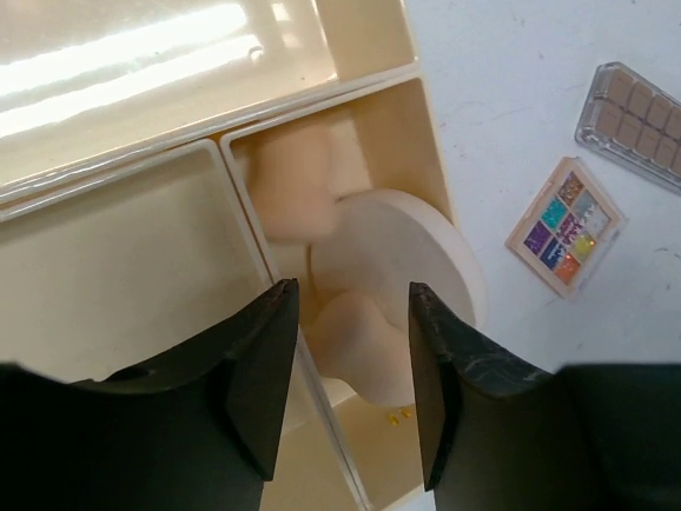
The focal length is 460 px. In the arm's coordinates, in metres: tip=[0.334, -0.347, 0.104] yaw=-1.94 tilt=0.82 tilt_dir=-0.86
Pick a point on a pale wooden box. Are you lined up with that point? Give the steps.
Pale wooden box: at (359, 22)
Spot straight below the gripper: (281, 245)
Gap right in the picture ~ 0.022 m
Gap up in the picture ~ 0.093 m
Picture right, in the arm's axes = (cos(yaw), sin(yaw)) = (cos(-1.94), sin(-1.94)) = (-0.361, -0.933)
Picture up, in the arm's axes = (-sin(yaw), cos(yaw)) = (0.933, -0.361)
Move = gap right * picture right + gap up * picture up = 0.022 * (-0.361, -0.933) + 0.093 * (0.933, -0.361) = (0.079, -0.054) m
Target = tip + move = (0.334, -0.347) + (0.079, -0.054) = (0.413, -0.401) m
Length of the move = sqrt(0.079**2 + (-0.054)**2) = 0.096 m
Lined up (within 0.02 m)? 0.096 >= 0.02, so no
